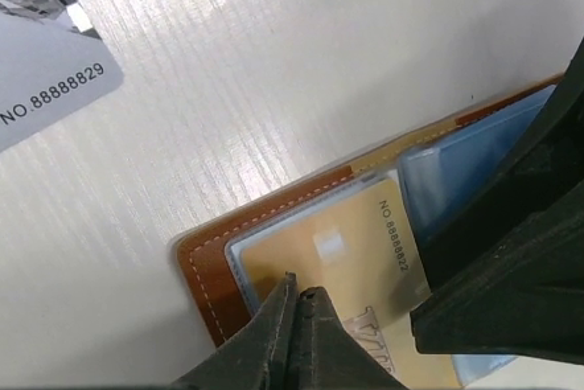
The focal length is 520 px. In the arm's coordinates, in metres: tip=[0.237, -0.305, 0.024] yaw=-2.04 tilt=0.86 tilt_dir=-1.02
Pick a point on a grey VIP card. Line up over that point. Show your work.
Grey VIP card: pixel (5, 56)
Where the gripper would land: (290, 290)
Gap right in the picture ≈ -0.069 m
Gap up in the picture ≈ 0.063 m
Picture right, in the arm's axes = (cos(yaw), sin(yaw)) = (cos(-2.04), sin(-2.04)) = (-0.452, -0.892)
Picture up, in the arm's axes = (-sin(yaw), cos(yaw)) = (0.892, -0.452)
Move = gap right × picture right + gap up × picture up = -0.069 × (-0.452, -0.892) + 0.063 × (0.892, -0.452) = (0.087, 0.033) m
Target = tip + move = (0.237, -0.305) + (0.087, 0.033) = (0.324, -0.272) m
Distance to move = √(0.087² + 0.033²) = 0.093 m
Lined up before moving (within 0.02 m)? 0.093 ≥ 0.02, so no
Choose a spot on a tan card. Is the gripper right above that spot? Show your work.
Tan card: pixel (353, 247)
Where the gripper would land: (290, 290)
Gap right in the picture ≈ 0.017 m
Gap up in the picture ≈ 0.012 m
Picture right, in the arm's axes = (cos(yaw), sin(yaw)) = (cos(-2.04), sin(-2.04)) = (-0.452, -0.892)
Picture up, in the arm's axes = (-sin(yaw), cos(yaw)) = (0.892, -0.452)
Move = gap right × picture right + gap up × picture up = 0.017 × (-0.452, -0.892) + 0.012 × (0.892, -0.452) = (0.003, -0.021) m
Target = tip + move = (0.237, -0.305) + (0.003, -0.021) = (0.240, -0.326) m
Distance to move = √(0.003² + (-0.021)²) = 0.021 m
Lined up (within 0.02 m)? 0.021 ≥ 0.02, so no
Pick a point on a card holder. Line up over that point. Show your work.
Card holder: pixel (200, 253)
Where the gripper would land: (290, 290)
Gap right in the picture ≈ -0.028 m
Gap up in the picture ≈ 0.015 m
Picture right, in the arm's axes = (cos(yaw), sin(yaw)) = (cos(-2.04), sin(-2.04)) = (-0.452, -0.892)
Picture up, in the arm's axes = (-sin(yaw), cos(yaw)) = (0.892, -0.452)
Move = gap right × picture right + gap up × picture up = -0.028 × (-0.452, -0.892) + 0.015 × (0.892, -0.452) = (0.026, 0.018) m
Target = tip + move = (0.237, -0.305) + (0.026, 0.018) = (0.263, -0.287) m
Distance to move = √(0.026² + 0.018²) = 0.032 m
Lined up before moving (within 0.02 m)? 0.032 ≥ 0.02, so no
